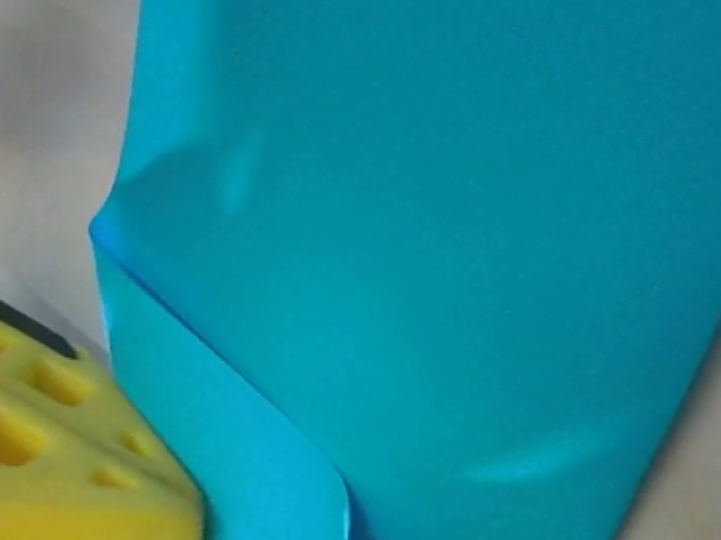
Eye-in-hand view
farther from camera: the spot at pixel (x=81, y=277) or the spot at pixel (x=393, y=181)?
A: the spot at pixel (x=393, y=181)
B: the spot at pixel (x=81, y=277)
B
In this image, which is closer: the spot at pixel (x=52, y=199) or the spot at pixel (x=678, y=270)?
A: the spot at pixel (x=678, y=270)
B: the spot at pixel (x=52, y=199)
A
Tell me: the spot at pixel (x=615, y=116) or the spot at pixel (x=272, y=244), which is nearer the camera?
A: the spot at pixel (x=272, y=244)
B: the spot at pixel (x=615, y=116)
B
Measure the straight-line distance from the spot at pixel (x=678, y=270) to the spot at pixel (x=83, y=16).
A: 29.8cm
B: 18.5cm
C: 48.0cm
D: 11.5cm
D
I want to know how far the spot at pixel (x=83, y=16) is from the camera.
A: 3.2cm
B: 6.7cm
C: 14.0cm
C
